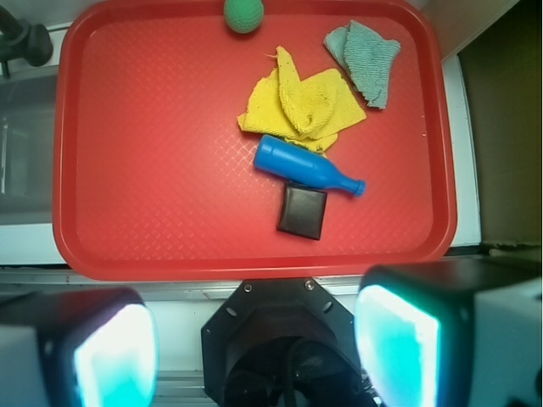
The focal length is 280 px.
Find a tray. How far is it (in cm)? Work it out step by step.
Pixel: (169, 169)
Opposite edges: (55, 140), (450, 140)
Size in the image = 450 - 55 = 395 px
Actual size ~ 41.1 cm
Depth = focal length * actual size / size in the image = 280 * 41.1 / 395 = 29.1 cm
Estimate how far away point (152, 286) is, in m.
0.283
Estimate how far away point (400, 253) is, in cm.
28.7
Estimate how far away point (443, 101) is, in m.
0.281
